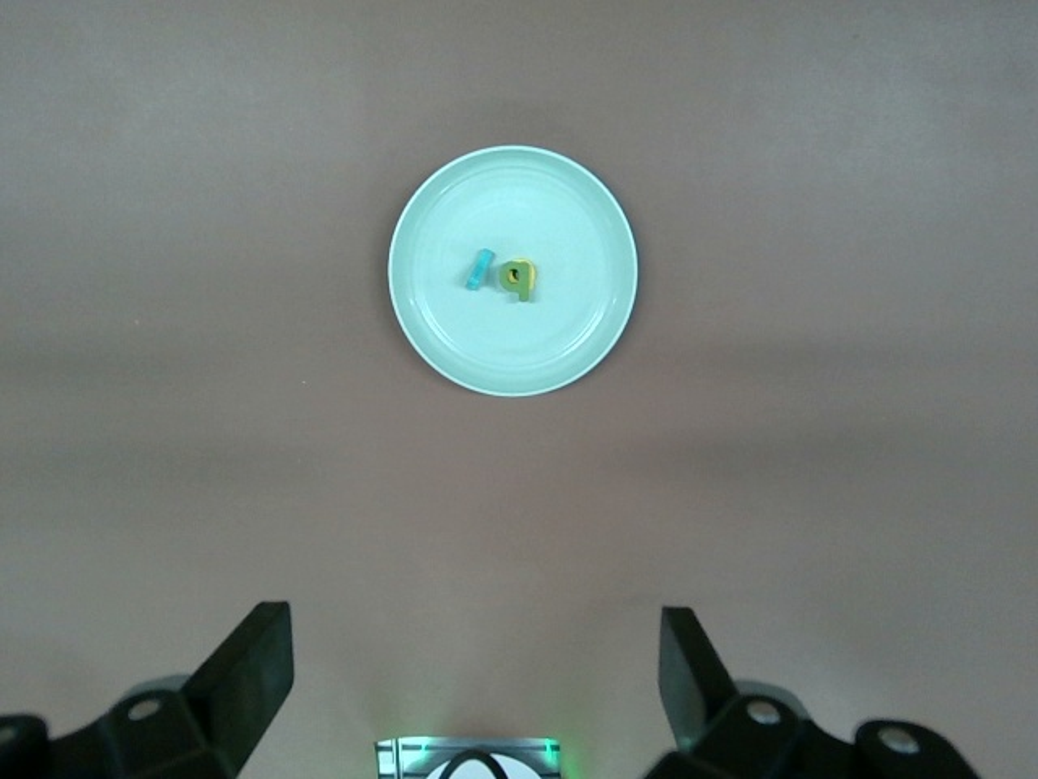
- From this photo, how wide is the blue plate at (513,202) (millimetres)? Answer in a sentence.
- Edge to edge, the blue plate at (513,202) spans 197 millimetres.
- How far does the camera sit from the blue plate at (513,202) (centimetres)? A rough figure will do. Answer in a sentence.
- The z-distance from the camera to the blue plate at (513,202) is 50 centimetres.
